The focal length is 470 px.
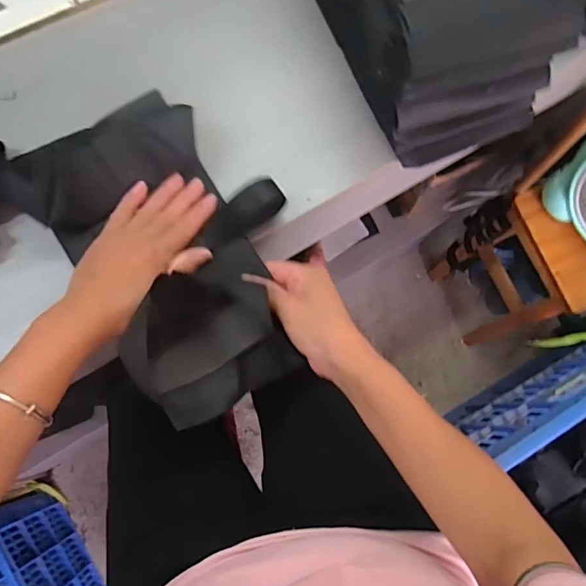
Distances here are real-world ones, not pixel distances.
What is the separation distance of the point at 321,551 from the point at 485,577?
0.133m

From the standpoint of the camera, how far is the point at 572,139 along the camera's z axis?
27.83 inches

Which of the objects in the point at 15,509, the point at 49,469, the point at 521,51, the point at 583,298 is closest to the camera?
the point at 521,51

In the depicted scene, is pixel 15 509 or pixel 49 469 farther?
pixel 49 469

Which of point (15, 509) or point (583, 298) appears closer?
point (583, 298)

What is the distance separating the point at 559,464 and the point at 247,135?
91.4 centimetres

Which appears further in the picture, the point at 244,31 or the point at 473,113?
the point at 244,31

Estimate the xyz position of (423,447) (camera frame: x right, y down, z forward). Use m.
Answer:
(0.108, 0.131, 0.373)

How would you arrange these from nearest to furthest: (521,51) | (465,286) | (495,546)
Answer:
(495,546)
(521,51)
(465,286)

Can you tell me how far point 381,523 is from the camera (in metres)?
0.472

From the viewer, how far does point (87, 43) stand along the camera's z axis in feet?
1.646

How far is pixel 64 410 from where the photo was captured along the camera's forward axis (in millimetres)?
871

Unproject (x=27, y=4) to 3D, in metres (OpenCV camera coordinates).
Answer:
(-0.262, -0.279, 0.500)

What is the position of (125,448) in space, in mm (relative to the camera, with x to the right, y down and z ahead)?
(-187, 178, 506)

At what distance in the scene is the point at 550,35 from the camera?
415mm

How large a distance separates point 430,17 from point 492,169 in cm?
71.1

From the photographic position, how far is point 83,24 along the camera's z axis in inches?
19.78

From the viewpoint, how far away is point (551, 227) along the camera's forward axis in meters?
0.806

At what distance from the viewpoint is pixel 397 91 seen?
424 millimetres

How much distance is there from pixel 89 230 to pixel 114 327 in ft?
0.351

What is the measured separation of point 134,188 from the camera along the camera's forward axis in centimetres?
44.4

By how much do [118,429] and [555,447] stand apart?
90.1cm

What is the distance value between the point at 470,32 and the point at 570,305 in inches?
21.94
